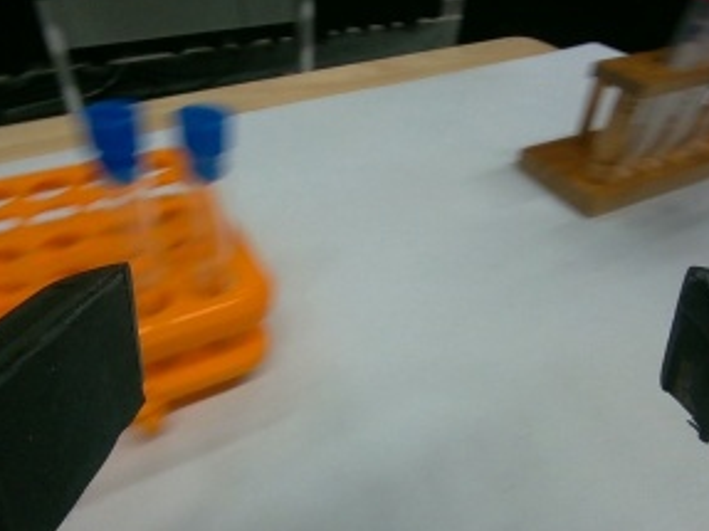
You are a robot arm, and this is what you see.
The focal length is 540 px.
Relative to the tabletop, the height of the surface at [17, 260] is 47 mm.
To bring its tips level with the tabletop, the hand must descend 106 mm.
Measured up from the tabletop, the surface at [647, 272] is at 0 mm.
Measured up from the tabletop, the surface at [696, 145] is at 19 mm.
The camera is 185 mm above the tabletop.
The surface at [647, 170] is 15 mm above the tabletop.
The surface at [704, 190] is 0 mm above the tabletop.
